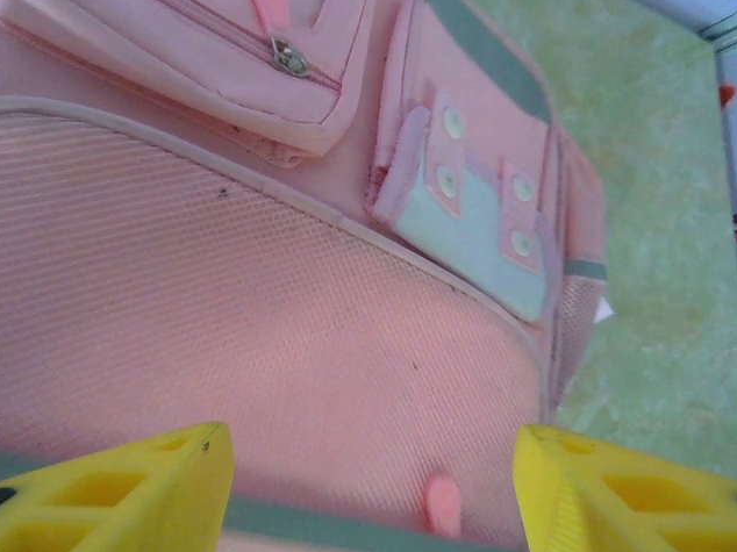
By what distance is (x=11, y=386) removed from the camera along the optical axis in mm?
105

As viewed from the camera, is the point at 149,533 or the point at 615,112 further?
the point at 615,112

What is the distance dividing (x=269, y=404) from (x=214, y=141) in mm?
85

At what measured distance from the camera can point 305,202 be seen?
0.487ft

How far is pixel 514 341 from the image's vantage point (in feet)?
0.63

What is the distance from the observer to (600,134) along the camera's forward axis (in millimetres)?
425

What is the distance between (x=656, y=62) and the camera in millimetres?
490

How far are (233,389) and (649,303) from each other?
43.6cm

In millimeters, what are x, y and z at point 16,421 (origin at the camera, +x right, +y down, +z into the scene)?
(-82, 34, 105)

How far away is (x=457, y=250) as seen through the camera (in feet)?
0.62

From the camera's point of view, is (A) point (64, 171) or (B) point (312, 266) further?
(B) point (312, 266)

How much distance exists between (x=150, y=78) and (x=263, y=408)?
0.335ft

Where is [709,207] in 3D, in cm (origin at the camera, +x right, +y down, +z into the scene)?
(39.2, -7.9, 51.9)

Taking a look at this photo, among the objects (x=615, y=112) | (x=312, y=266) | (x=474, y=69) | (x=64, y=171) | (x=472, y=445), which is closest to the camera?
(x=64, y=171)

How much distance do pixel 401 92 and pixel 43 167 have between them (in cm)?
12.9

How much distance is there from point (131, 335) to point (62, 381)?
0.061 ft

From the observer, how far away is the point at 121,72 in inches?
5.17

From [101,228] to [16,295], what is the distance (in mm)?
25

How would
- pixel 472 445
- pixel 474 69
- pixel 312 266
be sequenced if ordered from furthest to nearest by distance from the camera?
pixel 474 69
pixel 472 445
pixel 312 266

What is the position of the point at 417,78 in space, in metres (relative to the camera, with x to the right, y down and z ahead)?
(0.022, -0.086, 0.198)

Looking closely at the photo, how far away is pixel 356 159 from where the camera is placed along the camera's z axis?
17.6cm

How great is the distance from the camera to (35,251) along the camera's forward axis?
4.35 inches

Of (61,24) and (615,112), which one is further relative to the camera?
(615,112)
